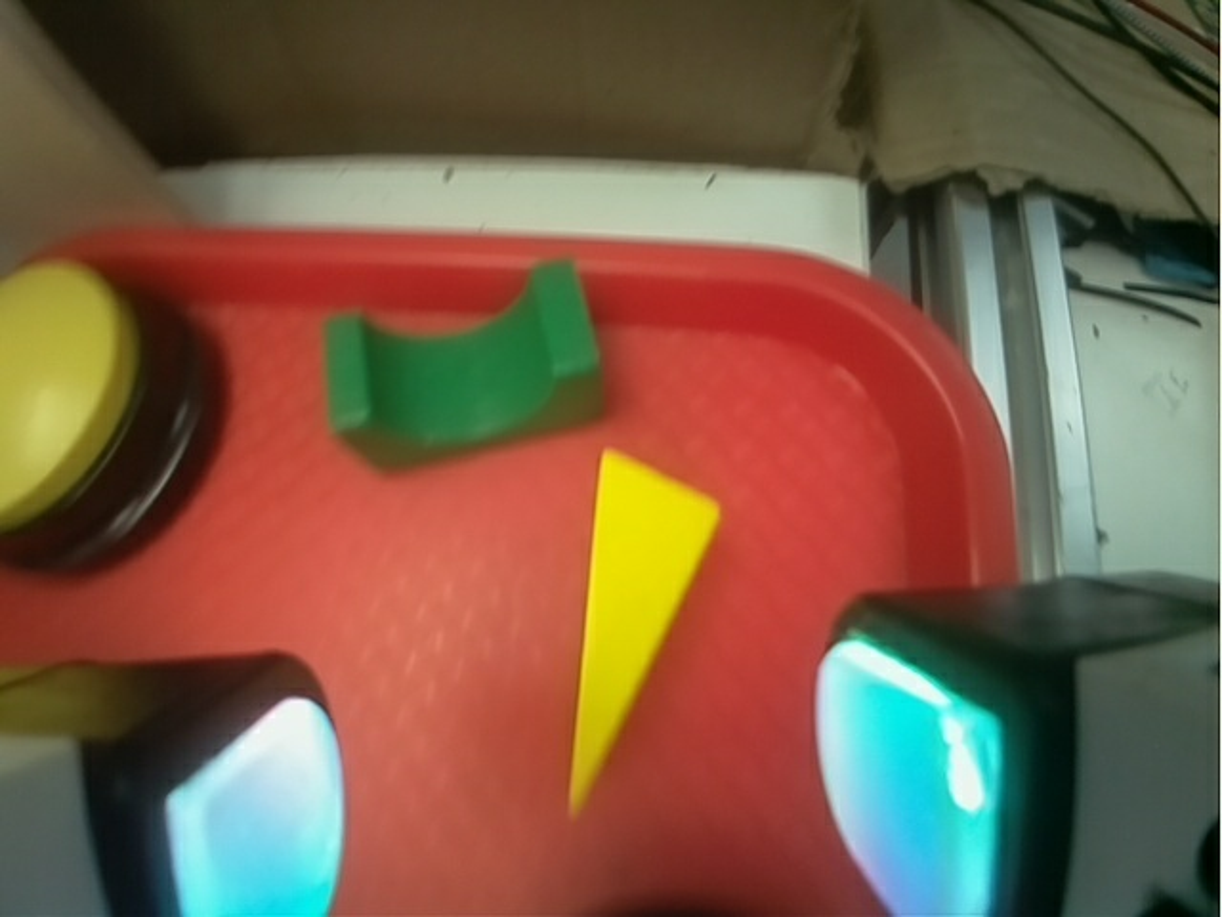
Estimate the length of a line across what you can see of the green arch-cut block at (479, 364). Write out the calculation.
Real size ~ 6.1 cm
Edge pixels: (328, 403), (595, 335)
Size in the image = sqrt((595 - 328)**2 + (403 - 335)**2) = 276 px
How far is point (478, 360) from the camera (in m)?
0.16
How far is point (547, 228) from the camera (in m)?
0.20
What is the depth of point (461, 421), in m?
0.15
